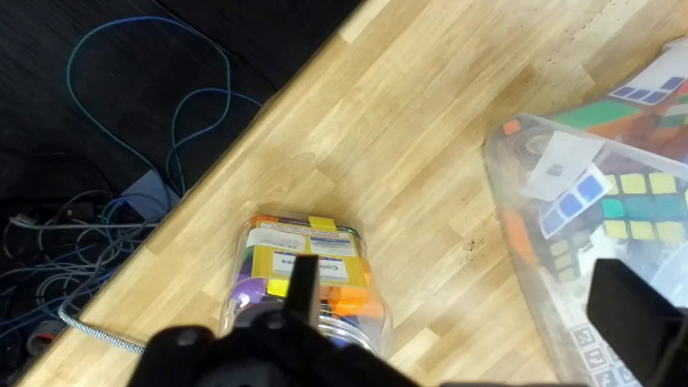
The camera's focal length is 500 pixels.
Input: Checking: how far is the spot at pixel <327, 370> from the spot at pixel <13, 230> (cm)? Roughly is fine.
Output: 135 cm.
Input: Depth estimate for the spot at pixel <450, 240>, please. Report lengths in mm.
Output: 514 mm.
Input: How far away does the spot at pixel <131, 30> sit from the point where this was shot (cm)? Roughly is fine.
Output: 108 cm.
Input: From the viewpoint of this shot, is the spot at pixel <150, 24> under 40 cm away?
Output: No.
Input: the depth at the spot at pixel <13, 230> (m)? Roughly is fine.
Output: 1.20 m.
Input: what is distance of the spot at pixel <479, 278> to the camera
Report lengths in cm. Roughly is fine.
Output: 54 cm.
